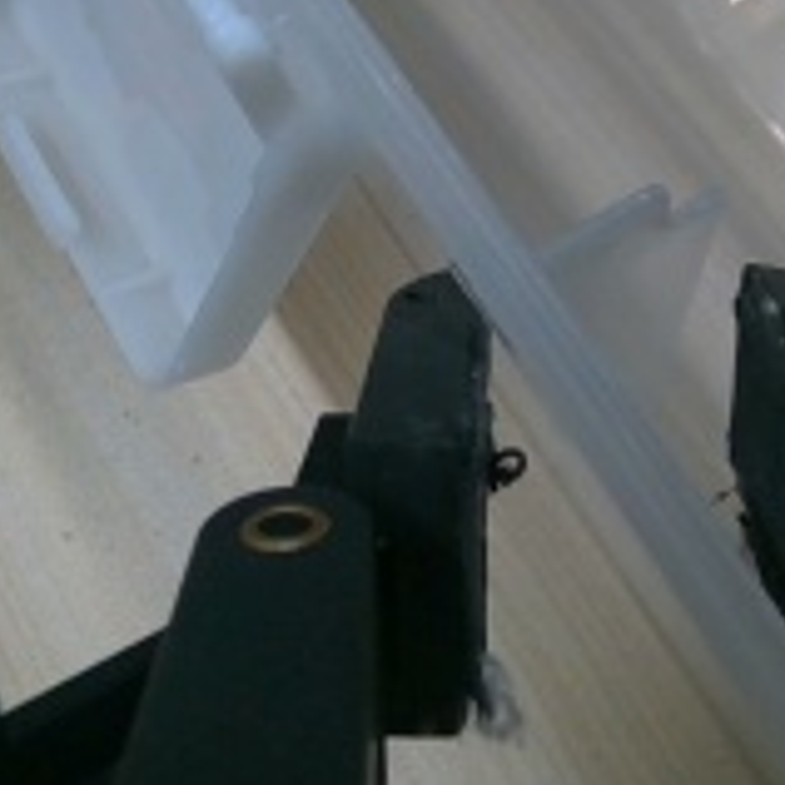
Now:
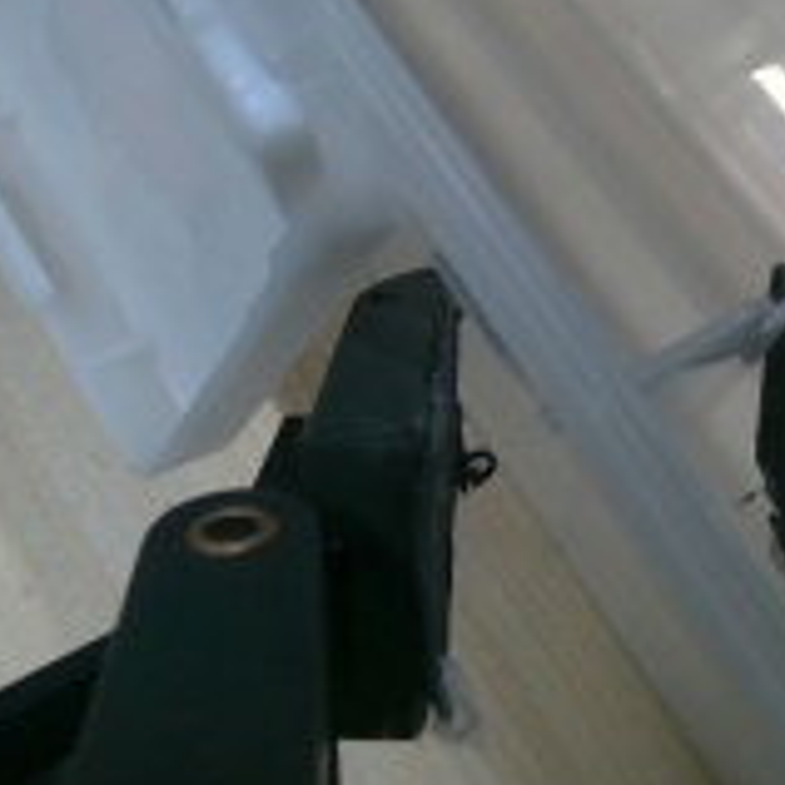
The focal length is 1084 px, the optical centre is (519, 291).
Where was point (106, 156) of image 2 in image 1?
[123, 111]
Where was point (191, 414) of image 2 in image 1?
[194, 327]
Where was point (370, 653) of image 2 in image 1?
on the gripper
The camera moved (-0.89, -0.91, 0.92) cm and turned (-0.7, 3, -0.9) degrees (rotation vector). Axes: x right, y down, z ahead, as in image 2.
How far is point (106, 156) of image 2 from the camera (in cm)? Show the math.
Same point in image 1: (123, 111)
Lens distortion: small
With the camera's turn undone = (123, 111) rotated by (0.7, -3, 0.9) degrees = (59, 87)
Shift in y = 87 - 156 = -69 px
Pixels from centre = 87 - 291 = -204 px
Depth = (focal length * move down - pixels from centre * move ahead) / shift = (1084 * (-0.91) - (-204) * 0.92) / (-69) = (-986.44 - (-187.68)) / (-69) = -798.76 / (-69) = 11.6 cm
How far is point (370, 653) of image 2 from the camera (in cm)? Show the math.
Same point in image 1: it moves with the camera, so can't triangulate
Depth by eye: about 7.7 cm
